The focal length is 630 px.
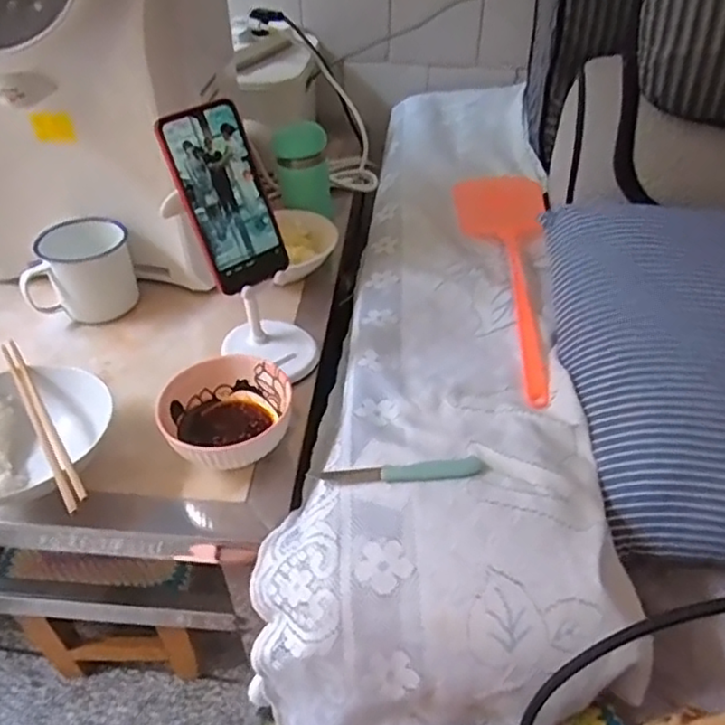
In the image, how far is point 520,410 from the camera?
597 millimetres

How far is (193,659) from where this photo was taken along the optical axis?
90.0 cm

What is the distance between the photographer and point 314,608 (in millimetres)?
455

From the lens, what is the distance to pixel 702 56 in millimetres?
664

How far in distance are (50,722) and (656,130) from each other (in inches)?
44.16

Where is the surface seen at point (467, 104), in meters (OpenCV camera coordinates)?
(0.176, -0.431, 1.059)

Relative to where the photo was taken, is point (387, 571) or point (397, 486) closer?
point (387, 571)

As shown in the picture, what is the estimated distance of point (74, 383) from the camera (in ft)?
1.932

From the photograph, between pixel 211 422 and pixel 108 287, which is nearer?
pixel 211 422

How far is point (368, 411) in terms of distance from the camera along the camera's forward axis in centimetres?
59.2

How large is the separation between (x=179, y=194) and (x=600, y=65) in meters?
0.572

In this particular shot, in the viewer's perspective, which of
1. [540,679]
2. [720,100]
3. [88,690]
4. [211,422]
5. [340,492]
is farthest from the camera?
[88,690]

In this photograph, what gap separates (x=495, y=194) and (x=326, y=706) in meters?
0.727

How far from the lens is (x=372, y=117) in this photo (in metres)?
1.158

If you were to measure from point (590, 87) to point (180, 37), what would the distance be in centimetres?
50.2

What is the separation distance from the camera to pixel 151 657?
91.1 cm

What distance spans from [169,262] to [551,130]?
1.846ft

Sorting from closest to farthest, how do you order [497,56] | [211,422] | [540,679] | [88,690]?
[540,679] → [211,422] → [88,690] → [497,56]

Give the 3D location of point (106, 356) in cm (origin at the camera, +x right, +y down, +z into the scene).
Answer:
(-27.8, -0.6, 68.9)

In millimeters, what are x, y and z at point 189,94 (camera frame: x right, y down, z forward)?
(-182, -282, 666)

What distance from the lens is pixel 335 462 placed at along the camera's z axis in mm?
545

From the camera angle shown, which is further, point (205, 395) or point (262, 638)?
point (205, 395)

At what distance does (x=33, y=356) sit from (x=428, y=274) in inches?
17.95
